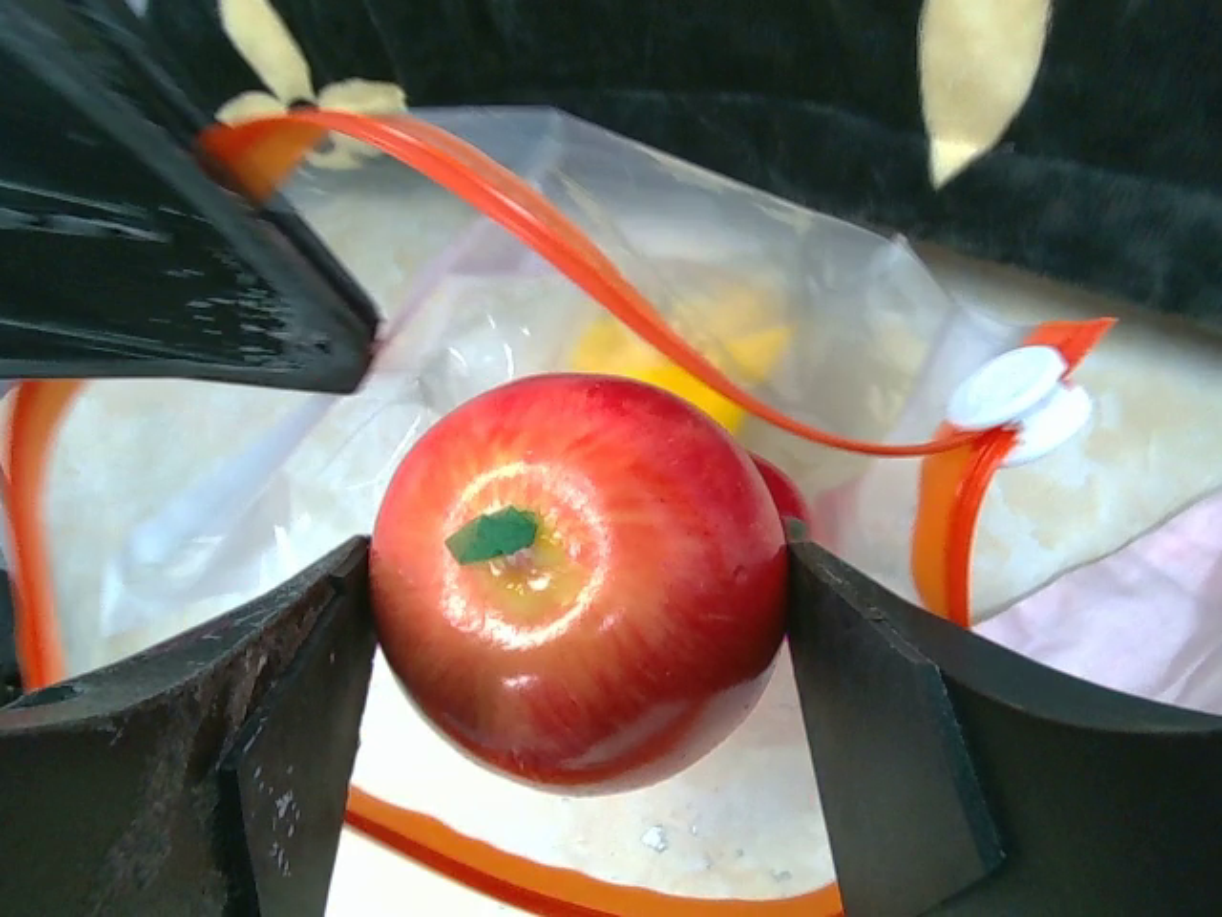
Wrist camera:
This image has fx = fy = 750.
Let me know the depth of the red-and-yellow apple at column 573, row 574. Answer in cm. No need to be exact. 11
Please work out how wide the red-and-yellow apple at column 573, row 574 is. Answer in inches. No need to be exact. 3
